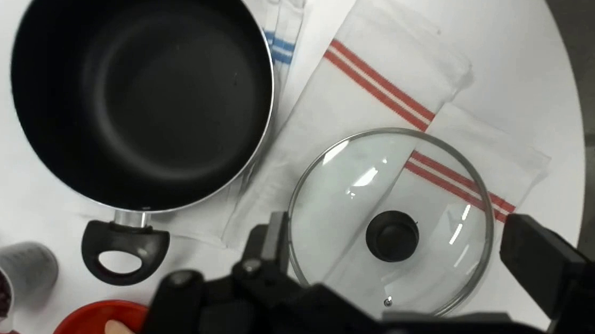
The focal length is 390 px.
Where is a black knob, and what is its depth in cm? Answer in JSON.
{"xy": [392, 235], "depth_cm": 44.6}
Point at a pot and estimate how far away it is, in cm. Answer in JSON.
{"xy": [143, 87], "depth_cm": 46.4}
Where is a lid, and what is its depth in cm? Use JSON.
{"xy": [392, 209], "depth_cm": 48.2}
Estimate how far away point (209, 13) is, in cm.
44.9
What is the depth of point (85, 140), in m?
0.442
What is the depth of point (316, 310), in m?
0.091
